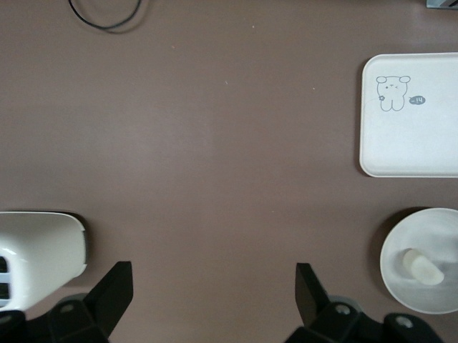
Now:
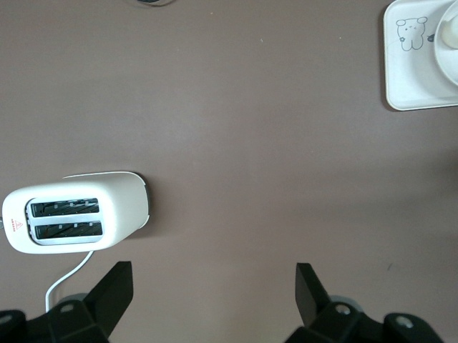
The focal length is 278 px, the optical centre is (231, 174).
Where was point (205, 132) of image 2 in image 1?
[155, 178]
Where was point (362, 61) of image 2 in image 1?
[336, 117]
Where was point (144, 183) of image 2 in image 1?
[83, 228]
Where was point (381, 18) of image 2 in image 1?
[360, 72]
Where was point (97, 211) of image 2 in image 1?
[5, 271]
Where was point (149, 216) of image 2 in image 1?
[86, 265]
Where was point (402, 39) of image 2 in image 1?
[382, 98]
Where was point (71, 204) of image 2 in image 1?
out of view
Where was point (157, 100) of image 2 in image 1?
[105, 137]
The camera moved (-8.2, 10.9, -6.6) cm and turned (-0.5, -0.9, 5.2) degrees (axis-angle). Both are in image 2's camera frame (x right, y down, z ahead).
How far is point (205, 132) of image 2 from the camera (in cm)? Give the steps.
Match in image 1: (155, 178)
Lens distortion: small
With the camera's turn undone = (155, 178) rotated by (0.5, 0.9, -5.2) degrees = (160, 182)
Disparity in y = 182 - 132 = 50 px
Pixels from centre = 182 - 174 = 8 px
Depth = (focal length × move down - pixels from centre × move ahead) / disparity = (278 × 10.9 - 8 × (-6.6)) / 50 = (3030.2 - (-52.8)) / 50 = 3083 / 50 = 61.7 cm
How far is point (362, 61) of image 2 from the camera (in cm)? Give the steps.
Match in image 1: (336, 117)
Lens distortion: small
With the camera's turn undone = (336, 117) rotated by (0.5, 0.9, -5.2) degrees = (335, 105)
Disparity in y = 105 - 61 = 44 px
Pixels from centre = 105 - 174 = -69 px
Depth = (focal length × move down - pixels from centre × move ahead) / disparity = (278 × 10.9 - (-69) × (-6.6)) / 44 = (3030.2 - 455.4) / 44 = 2574.8 / 44 = 58.5 cm
